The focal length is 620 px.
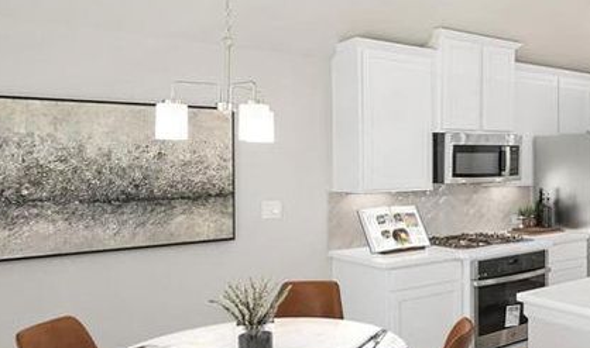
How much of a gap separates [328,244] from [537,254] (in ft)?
5.41

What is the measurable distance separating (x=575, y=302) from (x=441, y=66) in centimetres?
252

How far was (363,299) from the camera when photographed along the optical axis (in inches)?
174

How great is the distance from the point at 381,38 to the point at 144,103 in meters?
1.68

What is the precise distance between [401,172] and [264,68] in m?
1.21

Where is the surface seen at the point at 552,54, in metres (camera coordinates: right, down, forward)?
(2.38, -1.12, 5.38)

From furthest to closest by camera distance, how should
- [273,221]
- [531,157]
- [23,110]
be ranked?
[531,157] > [273,221] > [23,110]

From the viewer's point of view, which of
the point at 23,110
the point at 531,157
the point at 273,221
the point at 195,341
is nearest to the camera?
the point at 195,341

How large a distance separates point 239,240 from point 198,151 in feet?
2.14

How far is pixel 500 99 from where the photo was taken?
4986 millimetres

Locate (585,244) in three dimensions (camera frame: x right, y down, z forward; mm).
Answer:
(2491, 622, 4954)

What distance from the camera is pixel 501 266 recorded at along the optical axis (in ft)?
14.8

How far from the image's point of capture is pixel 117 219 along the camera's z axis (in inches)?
159

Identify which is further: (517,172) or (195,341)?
(517,172)

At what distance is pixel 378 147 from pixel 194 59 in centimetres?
134

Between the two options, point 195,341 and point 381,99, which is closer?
point 195,341

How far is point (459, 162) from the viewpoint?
4814mm

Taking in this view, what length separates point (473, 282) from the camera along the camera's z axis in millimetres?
4421

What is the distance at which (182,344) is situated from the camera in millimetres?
2829

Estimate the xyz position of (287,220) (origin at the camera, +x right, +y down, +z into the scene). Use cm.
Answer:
(-1, 33, 455)

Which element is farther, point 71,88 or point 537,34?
point 537,34

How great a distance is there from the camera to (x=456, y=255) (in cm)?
438

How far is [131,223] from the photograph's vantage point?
4.07 meters
